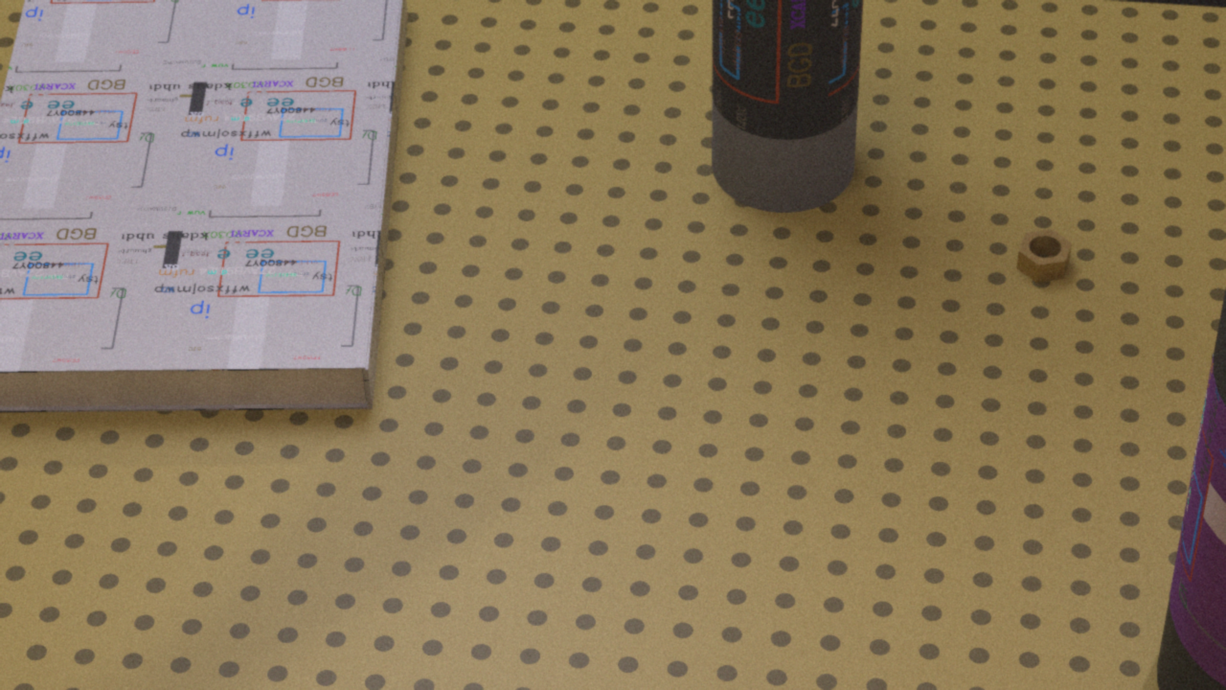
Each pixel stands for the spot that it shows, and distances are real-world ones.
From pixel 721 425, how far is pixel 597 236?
11.7 centimetres

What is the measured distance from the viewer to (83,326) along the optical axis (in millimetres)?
1114

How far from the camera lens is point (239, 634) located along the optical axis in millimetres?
1034

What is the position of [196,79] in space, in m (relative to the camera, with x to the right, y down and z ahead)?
(-0.177, -0.113, 1.218)

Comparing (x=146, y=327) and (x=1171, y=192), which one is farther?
(x=1171, y=192)

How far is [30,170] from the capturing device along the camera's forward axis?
117.9 cm

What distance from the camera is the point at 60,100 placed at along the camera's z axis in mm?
1210

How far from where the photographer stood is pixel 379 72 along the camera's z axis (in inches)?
47.99

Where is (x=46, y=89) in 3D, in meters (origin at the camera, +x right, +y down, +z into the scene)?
(-0.240, -0.108, 1.215)

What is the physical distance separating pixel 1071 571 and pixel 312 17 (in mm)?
423

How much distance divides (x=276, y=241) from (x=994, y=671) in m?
0.338

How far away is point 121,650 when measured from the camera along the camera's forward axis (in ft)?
3.379

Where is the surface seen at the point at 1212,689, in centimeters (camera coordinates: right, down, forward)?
(20.1, 11.6, 96.5)

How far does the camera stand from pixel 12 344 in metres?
1.108

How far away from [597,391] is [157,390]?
17.0 centimetres

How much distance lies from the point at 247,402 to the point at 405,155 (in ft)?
0.508

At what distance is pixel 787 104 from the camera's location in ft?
3.753

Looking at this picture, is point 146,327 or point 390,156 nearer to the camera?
point 146,327

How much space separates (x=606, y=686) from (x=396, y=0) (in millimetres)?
373

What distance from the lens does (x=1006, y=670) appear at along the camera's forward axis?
101.5cm
